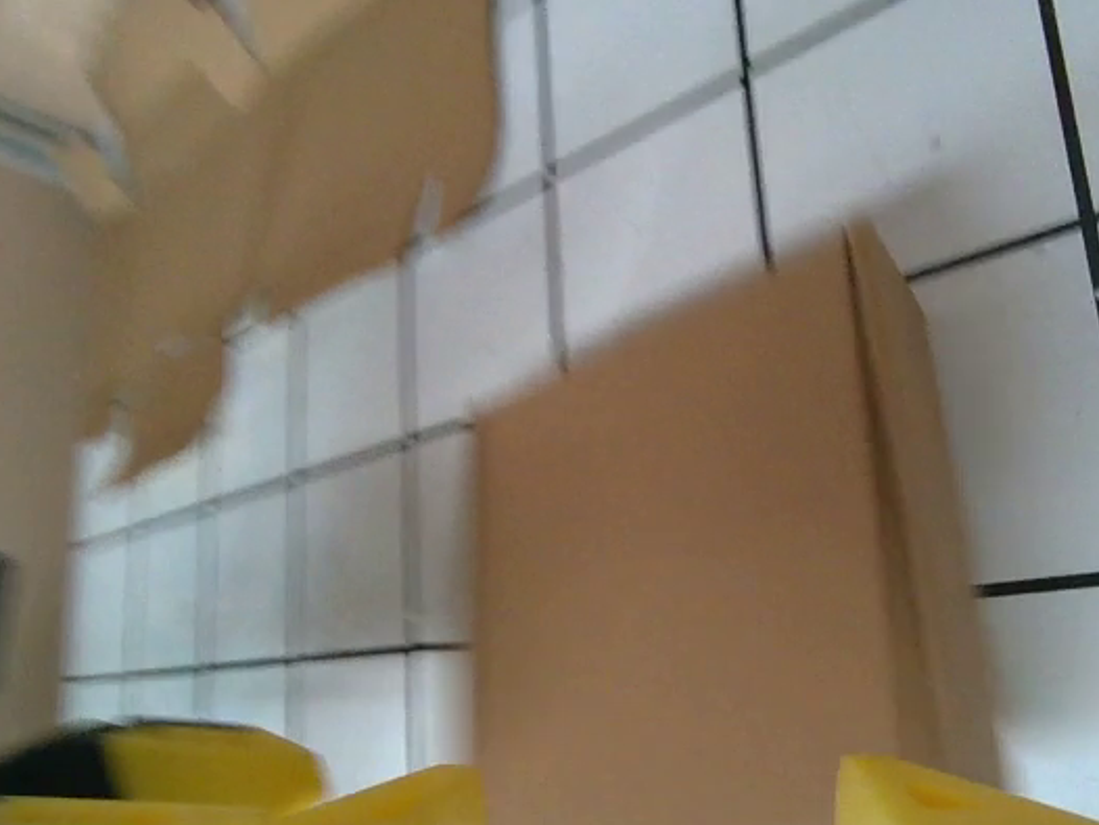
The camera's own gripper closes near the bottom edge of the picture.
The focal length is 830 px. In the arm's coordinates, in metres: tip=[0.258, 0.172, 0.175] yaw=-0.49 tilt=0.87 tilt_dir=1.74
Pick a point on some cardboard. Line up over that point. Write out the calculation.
Cardboard: at (726, 602)
Spot straight below the gripper: (961, 726)
Offset right in the picture: about -0.052 m
Offset up in the picture: about 0.030 m
Picture right, in the arm's axes = (cos(yaw), sin(yaw)) = (cos(-0.49), sin(-0.49)) = (0.882, -0.471)
Picture up, in the arm's axes = (-sin(yaw), cos(yaw)) = (0.471, 0.882)
Move = offset right * picture right + offset up * picture up = -0.052 * (0.882, -0.471) + 0.030 * (0.471, 0.882) = (-0.032, 0.051) m
Target = tip + move = (0.258, 0.172) + (-0.032, 0.051) = (0.226, 0.223) m
Length of the move = sqrt((-0.032)^2 + 0.051^2) = 0.060 m
Lined up before the move (within 0.02 m)? 0.060 >= 0.02, so no
